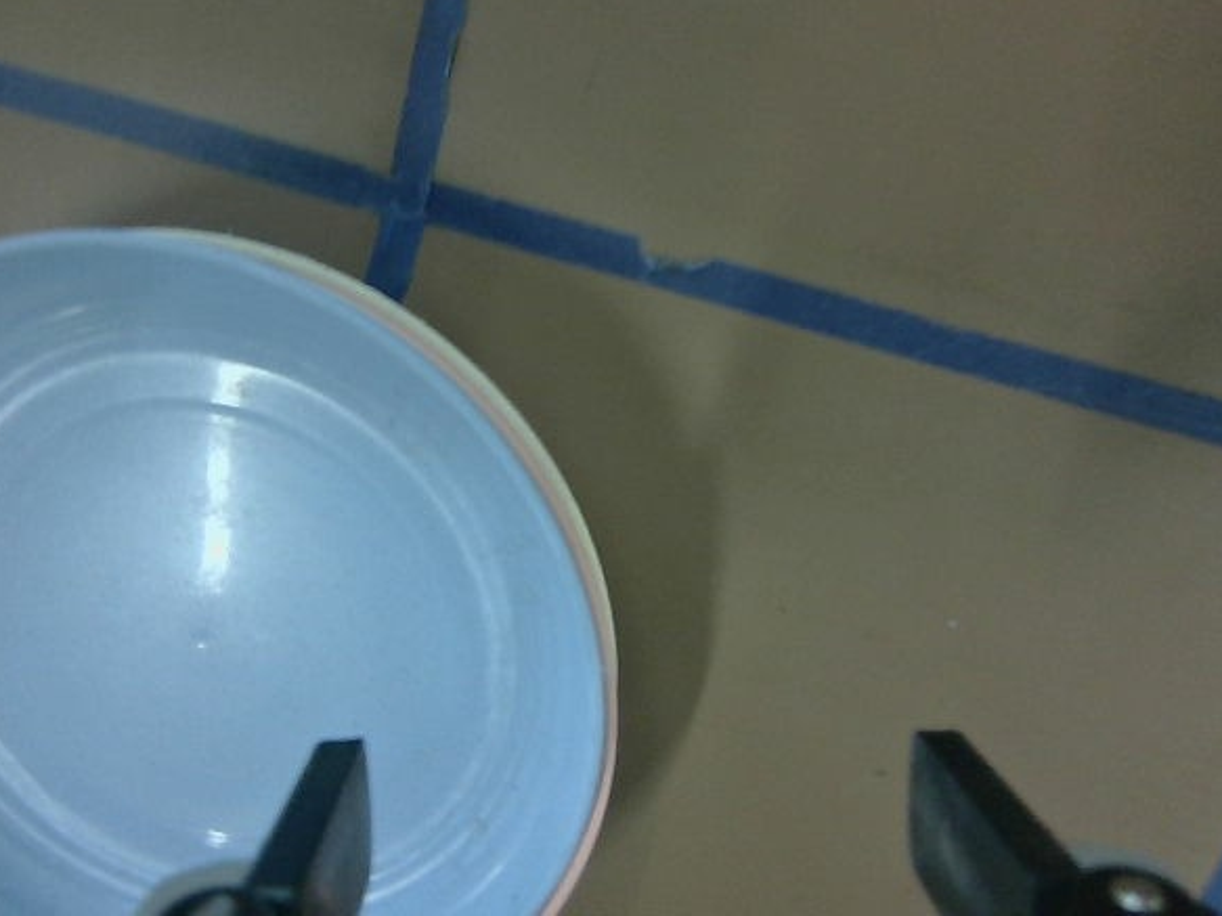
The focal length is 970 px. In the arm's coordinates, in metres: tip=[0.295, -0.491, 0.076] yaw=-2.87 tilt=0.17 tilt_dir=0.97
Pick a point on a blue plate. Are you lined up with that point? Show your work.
Blue plate: pixel (219, 518)
Spot straight below the gripper: (655, 571)
Error right in the image ≈ -0.110 m
Error up in the image ≈ 0.013 m
Image right, in the arm's axes = (cos(yaw), sin(yaw)) = (cos(-2.87), sin(-2.87)) = (-0.963, -0.268)
Image up, in the arm's axes = (-sin(yaw), cos(yaw)) = (0.268, -0.963)
Move = error right × image right + error up × image up = -0.110 × (-0.963, -0.268) + 0.013 × (0.268, -0.963) = (0.109, 0.017) m
New position = tip + move = (0.295, -0.491) + (0.109, 0.017) = (0.404, -0.474) m
Length of the move = √(0.109² + 0.017²) = 0.110 m
Lined up (within 0.02 m)? 0.110 ≥ 0.02, so no
